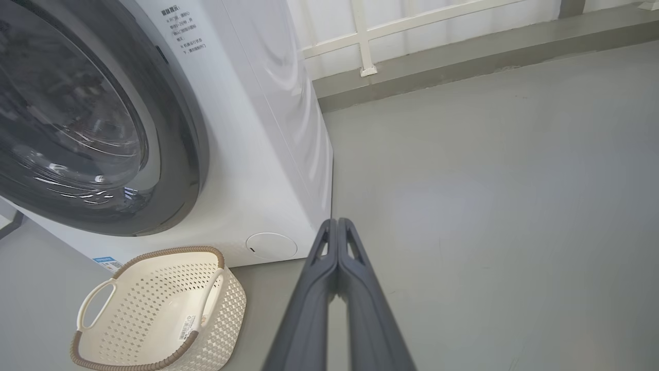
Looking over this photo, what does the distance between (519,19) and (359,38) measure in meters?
0.71

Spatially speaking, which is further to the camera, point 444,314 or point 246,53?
point 444,314

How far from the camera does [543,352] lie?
34.2 centimetres

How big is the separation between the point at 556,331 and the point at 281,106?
547 millimetres

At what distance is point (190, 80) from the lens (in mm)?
299

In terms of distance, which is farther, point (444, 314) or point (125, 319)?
point (125, 319)

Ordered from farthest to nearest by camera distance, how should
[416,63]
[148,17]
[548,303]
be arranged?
[416,63] > [548,303] > [148,17]

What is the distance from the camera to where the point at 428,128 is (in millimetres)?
826

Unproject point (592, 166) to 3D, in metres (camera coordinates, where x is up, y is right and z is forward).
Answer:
(0.042, 0.590, 0.534)

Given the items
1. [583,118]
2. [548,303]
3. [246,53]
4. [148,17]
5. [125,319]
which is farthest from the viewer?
[583,118]

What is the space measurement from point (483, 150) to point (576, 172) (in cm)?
20.2

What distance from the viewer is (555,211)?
489 millimetres

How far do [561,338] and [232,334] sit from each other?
1.731 ft

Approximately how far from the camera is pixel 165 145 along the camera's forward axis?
32.1 centimetres

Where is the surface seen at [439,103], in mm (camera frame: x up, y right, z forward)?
(298, 408, 915)

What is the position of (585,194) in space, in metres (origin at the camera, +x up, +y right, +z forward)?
(-0.018, 0.528, 0.494)

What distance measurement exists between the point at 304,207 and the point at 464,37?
114.6 centimetres

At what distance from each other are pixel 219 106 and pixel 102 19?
0.13m

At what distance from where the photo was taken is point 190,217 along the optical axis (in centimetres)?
47.3

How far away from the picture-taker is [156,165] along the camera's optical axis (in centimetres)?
35.3

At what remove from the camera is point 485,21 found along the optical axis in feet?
3.44

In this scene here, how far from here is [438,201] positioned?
0.59 m

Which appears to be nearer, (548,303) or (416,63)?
(548,303)
